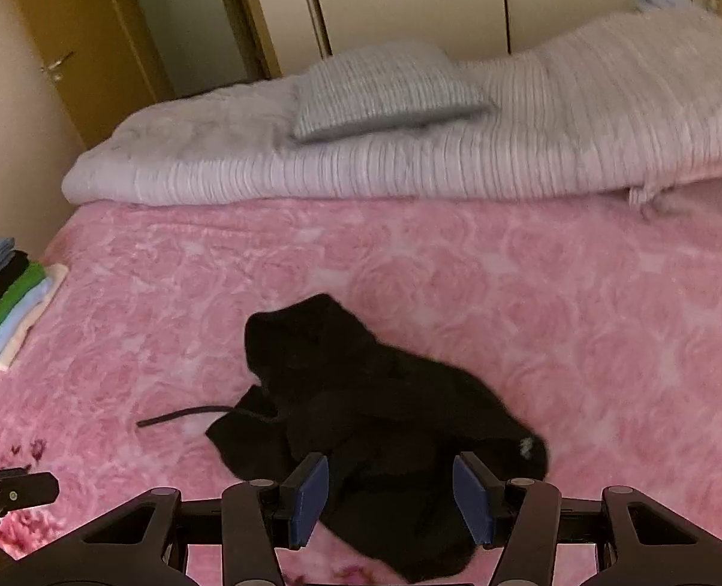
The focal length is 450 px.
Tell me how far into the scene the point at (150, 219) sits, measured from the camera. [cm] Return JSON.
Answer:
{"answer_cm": 107.2}
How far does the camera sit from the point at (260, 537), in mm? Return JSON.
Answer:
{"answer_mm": 69}
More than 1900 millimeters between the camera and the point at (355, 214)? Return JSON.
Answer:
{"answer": false}
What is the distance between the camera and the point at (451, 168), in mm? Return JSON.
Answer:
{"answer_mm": 779}
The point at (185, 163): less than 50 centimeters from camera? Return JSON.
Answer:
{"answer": false}
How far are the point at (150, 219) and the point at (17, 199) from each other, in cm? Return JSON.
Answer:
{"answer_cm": 133.5}
